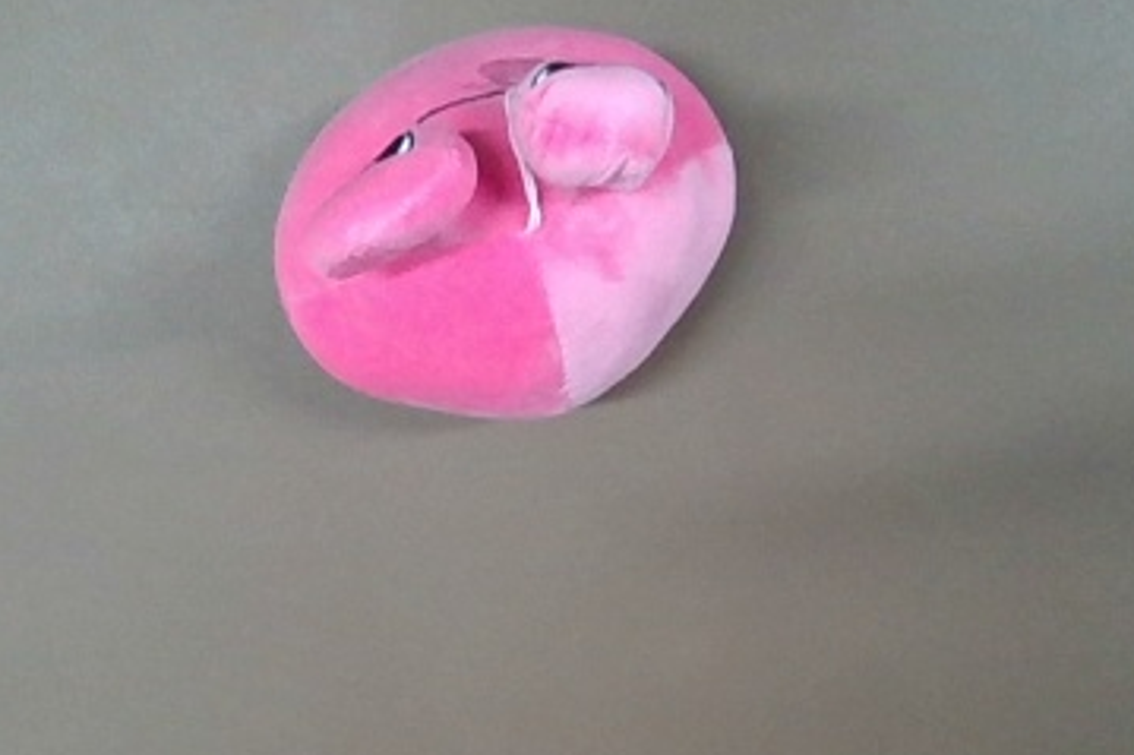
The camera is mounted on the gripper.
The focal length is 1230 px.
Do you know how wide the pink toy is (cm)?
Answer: 17.2
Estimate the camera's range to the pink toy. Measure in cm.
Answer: 41.8
